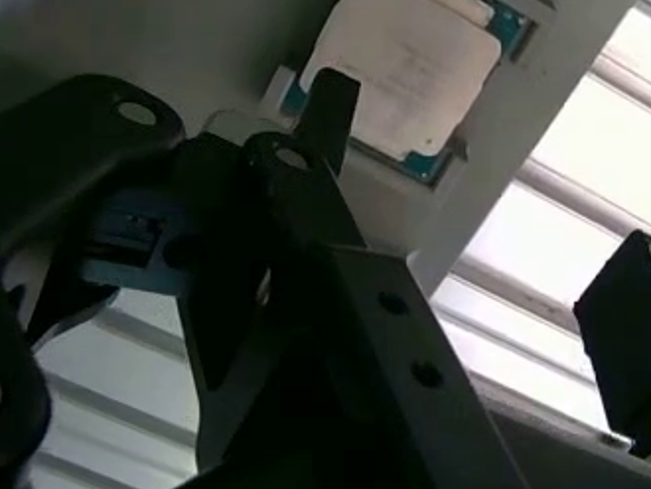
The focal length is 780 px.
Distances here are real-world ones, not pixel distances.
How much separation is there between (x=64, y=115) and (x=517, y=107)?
0.147 metres

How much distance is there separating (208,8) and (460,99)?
73 mm

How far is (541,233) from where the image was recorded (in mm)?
244

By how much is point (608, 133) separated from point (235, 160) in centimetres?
14.6

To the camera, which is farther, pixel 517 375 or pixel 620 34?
pixel 517 375

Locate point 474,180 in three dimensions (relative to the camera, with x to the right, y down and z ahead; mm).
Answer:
(45, -19, 231)

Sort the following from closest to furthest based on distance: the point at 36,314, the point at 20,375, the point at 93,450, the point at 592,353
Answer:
1. the point at 20,375
2. the point at 36,314
3. the point at 592,353
4. the point at 93,450

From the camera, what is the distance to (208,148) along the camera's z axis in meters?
0.115

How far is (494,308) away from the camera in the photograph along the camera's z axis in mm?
261

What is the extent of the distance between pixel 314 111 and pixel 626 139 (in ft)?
0.422

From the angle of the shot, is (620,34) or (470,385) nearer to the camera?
(470,385)

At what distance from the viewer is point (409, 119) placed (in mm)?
209

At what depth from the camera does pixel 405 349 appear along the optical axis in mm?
79

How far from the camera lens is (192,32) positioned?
0.221 meters

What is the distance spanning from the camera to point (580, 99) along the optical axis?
219mm

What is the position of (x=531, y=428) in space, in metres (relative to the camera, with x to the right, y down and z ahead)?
(0.024, 0.021, 0.088)

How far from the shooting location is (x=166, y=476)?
1.051 ft

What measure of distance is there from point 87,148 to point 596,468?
0.070m

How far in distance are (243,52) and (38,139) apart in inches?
5.28

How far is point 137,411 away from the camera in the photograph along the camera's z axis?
30.4 centimetres

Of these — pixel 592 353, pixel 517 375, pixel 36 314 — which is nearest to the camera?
pixel 36 314

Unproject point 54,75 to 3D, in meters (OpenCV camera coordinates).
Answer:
(-0.076, -0.048, 0.233)
